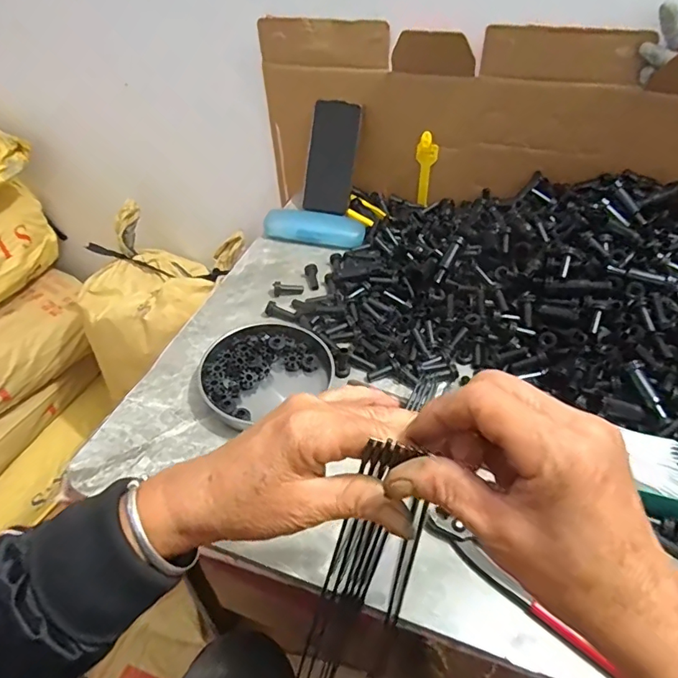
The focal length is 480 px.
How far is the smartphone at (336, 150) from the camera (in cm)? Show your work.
Edge pixels: (339, 100), (323, 213)
Physical size across the view ≈ 18.0 cm
Size in the image = √((339 - 323)² + (213 - 100)²) = 114 px
Distance = focal length · physical size / size in the image = 480 · 18.0 / 114 = 75.8 cm
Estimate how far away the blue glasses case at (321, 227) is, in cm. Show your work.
Edge pixels: (264, 220), (365, 235)
Physical size across the view ≈ 15.3 cm
Size in the image = √((365 - 264)² + (235 - 220)²) = 102 px
Distance = focal length · physical size / size in the image = 480 · 15.3 / 102 = 72.0 cm
